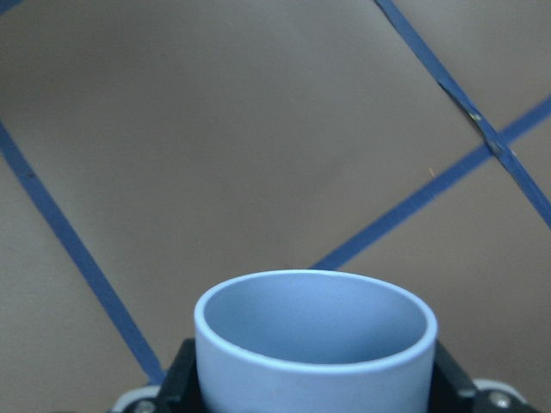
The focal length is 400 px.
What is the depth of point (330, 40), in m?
0.250
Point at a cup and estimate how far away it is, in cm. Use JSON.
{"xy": [291, 340], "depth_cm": 17.3}
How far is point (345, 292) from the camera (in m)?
0.177
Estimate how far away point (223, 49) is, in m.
0.248
